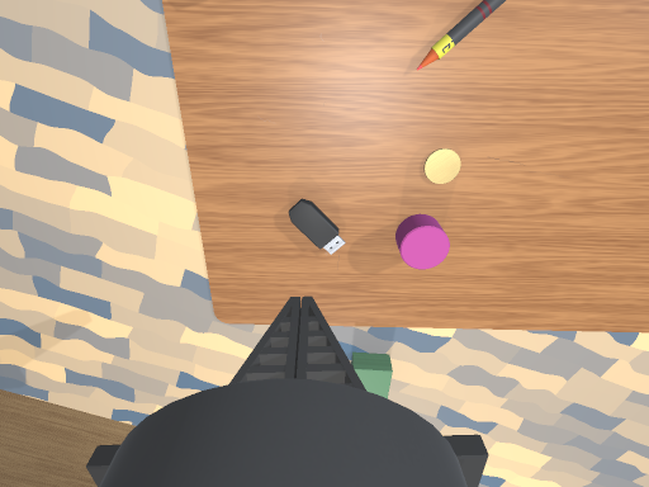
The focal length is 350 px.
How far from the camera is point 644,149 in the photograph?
0.225 meters

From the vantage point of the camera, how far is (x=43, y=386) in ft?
1.110

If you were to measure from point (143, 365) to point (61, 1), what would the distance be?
27.7 centimetres

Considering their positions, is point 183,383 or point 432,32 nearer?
point 432,32

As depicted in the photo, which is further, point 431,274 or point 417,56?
point 431,274

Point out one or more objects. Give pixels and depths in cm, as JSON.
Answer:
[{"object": "cylinder", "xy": [422, 241], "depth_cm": 23.3}, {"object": "block", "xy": [373, 372], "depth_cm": 29.1}, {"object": "coin", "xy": [443, 165], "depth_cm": 23.1}, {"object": "plug", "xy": [316, 226], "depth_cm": 24.5}]

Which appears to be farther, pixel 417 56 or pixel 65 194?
pixel 65 194

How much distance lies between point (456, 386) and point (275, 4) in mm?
327

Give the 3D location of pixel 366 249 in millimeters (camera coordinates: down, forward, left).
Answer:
(4, 262, -31)

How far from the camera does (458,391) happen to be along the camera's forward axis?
326 millimetres

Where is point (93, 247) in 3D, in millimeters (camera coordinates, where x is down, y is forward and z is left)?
(3, 270, 176)

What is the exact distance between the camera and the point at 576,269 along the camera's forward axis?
0.869 feet

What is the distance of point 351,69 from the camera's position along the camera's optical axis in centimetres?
20.9

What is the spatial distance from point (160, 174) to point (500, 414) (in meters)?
0.363

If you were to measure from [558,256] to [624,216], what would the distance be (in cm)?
4.8

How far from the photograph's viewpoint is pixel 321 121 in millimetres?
223

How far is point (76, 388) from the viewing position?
1.111ft

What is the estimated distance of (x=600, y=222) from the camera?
0.813ft
